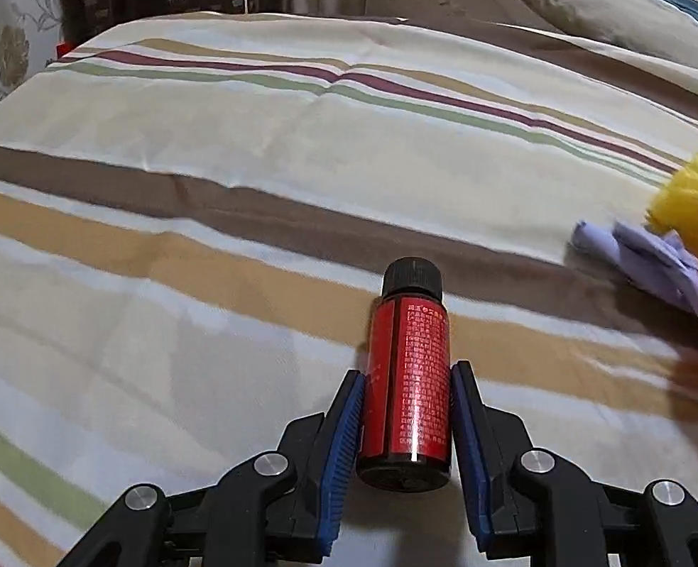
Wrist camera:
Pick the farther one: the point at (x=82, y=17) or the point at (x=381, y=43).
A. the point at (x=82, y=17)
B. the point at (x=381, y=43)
A
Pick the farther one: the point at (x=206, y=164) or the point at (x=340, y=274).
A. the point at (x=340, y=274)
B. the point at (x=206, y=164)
B
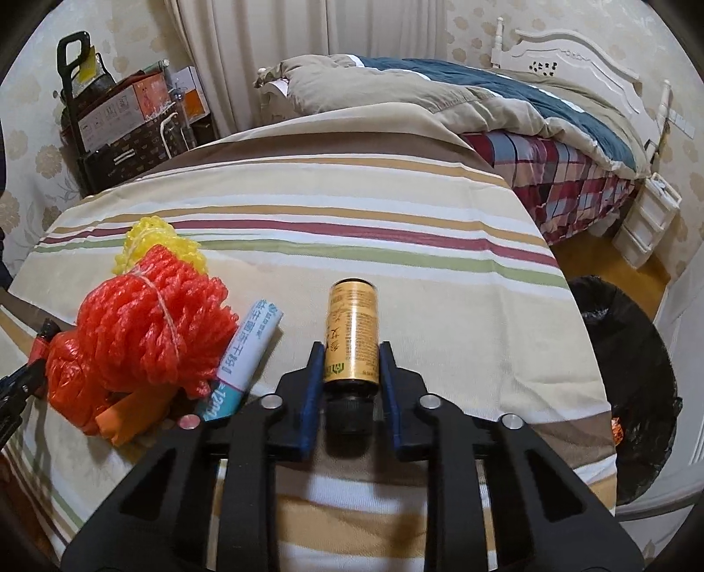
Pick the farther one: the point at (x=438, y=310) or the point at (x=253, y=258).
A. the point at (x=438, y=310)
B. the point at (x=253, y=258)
B
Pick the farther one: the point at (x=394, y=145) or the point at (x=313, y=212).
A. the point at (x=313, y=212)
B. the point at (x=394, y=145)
B
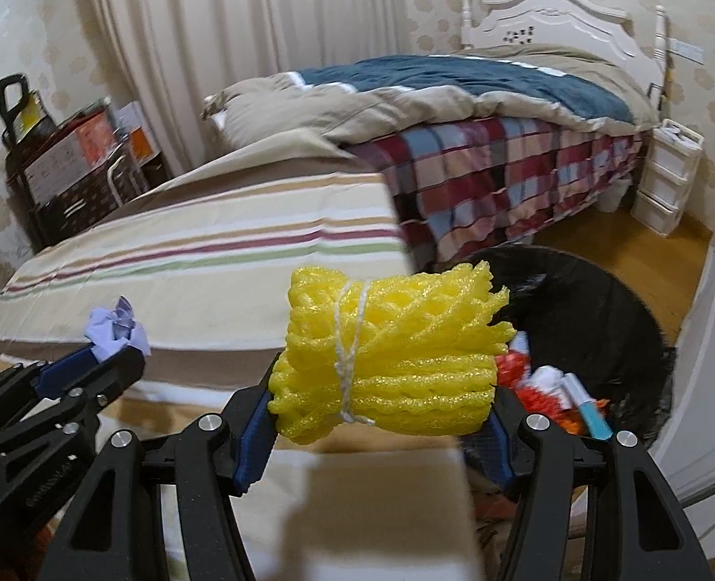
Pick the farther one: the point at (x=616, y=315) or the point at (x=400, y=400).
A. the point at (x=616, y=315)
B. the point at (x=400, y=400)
A
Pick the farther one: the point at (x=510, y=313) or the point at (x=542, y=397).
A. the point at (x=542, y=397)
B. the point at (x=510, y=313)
B
